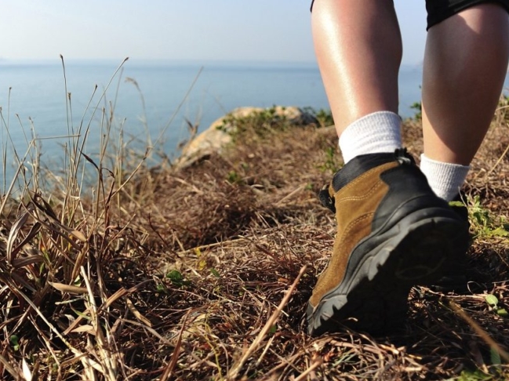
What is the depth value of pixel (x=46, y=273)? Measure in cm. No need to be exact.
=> 95 centimeters
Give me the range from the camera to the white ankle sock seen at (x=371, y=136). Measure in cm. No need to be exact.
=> 75 centimeters
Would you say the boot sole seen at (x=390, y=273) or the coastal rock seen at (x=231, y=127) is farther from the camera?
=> the coastal rock
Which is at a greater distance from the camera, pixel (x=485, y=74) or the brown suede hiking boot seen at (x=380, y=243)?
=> pixel (x=485, y=74)
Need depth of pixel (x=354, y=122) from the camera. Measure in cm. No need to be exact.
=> 77 centimeters
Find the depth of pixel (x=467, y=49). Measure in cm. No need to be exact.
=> 82 centimeters
